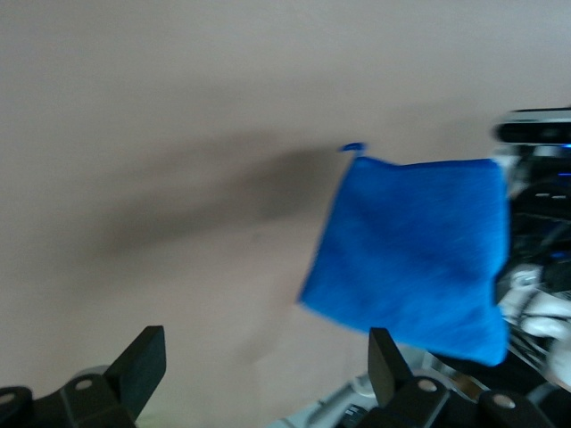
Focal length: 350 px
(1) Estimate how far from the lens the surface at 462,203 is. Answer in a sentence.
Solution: The surface at 462,203 is at a depth of 278 millimeters.
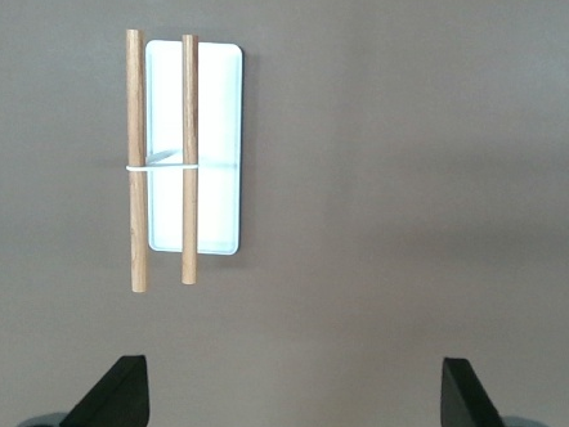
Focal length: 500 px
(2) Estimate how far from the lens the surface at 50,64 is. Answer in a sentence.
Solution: The surface at 50,64 is at a depth of 581 millimeters.
